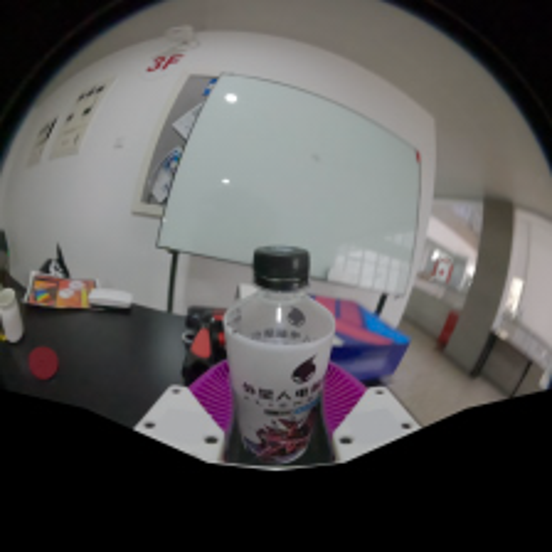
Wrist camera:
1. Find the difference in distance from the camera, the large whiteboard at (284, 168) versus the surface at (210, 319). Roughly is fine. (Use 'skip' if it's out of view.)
roughly 352 millimetres
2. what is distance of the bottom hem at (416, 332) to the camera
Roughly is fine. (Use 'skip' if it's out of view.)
skip
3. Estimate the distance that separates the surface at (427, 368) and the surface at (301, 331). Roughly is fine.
roughly 3170 millimetres
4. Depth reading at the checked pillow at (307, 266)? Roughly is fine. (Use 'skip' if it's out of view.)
skip
